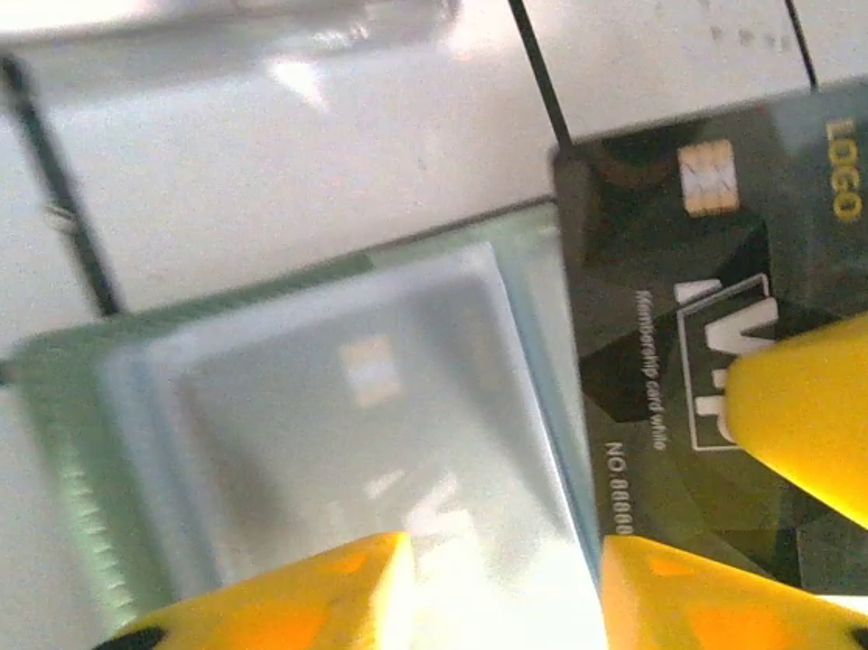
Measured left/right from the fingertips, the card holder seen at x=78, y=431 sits 66 mm left.
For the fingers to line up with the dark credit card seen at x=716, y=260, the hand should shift 36 mm right.
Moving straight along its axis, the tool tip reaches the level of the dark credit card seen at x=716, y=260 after 31 mm.
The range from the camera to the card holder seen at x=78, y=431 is 94 mm.
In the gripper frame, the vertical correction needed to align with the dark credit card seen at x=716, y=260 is 38 mm up.
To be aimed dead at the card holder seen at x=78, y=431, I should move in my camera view up.
